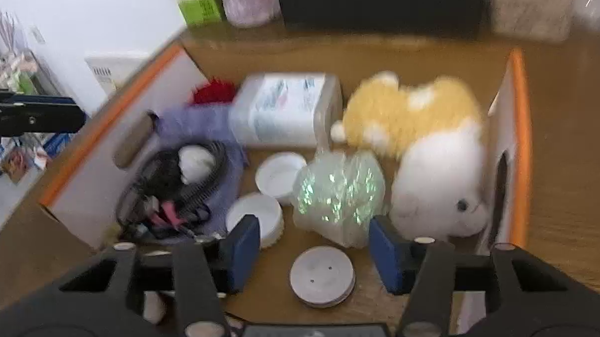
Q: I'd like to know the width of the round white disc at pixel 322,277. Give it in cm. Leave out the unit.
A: 4
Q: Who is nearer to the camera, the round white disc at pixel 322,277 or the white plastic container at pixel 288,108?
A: round white disc
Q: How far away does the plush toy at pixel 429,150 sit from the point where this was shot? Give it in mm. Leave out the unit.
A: 223
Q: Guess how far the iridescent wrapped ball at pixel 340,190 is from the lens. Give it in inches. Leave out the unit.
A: 9
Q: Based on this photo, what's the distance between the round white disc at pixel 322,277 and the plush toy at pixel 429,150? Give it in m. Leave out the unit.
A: 0.10
